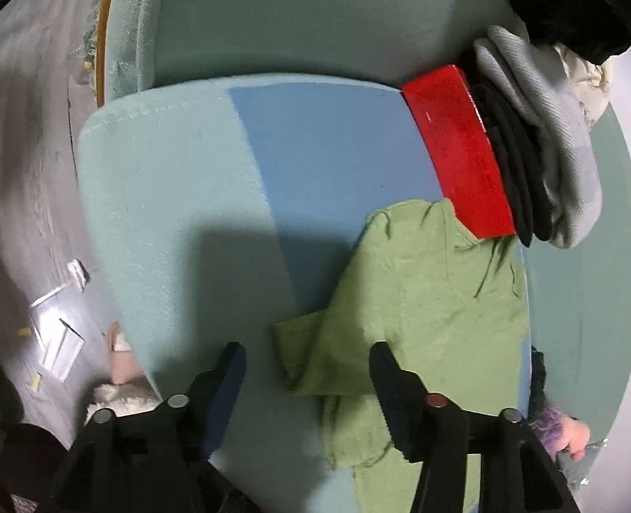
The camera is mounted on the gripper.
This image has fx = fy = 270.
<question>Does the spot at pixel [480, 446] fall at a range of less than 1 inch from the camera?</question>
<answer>No.</answer>
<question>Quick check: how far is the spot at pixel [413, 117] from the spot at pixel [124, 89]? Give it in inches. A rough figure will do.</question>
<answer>Roughly 10 inches.</answer>
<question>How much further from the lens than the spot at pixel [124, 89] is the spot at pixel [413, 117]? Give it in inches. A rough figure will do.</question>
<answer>Roughly 6 inches.</answer>
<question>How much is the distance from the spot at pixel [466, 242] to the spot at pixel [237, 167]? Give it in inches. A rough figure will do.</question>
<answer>Roughly 8 inches.</answer>
